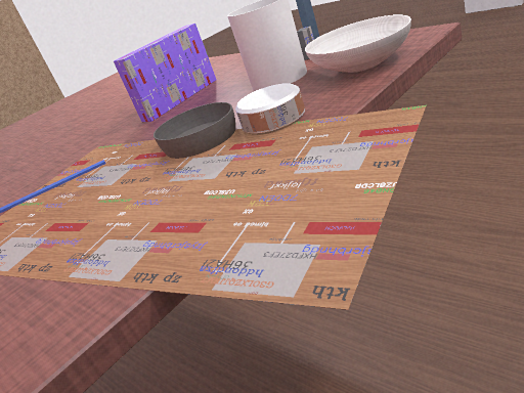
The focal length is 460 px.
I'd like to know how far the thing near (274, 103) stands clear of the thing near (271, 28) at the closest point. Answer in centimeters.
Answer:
10.0
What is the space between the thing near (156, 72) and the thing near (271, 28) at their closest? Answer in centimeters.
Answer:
10.5
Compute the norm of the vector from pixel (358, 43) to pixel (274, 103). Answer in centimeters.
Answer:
25.8
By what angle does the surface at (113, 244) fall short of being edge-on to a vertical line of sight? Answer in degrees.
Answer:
90
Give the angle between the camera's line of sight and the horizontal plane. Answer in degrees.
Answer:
28
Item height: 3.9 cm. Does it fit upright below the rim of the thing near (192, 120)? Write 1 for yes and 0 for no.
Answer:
0
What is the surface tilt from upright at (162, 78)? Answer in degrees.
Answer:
0
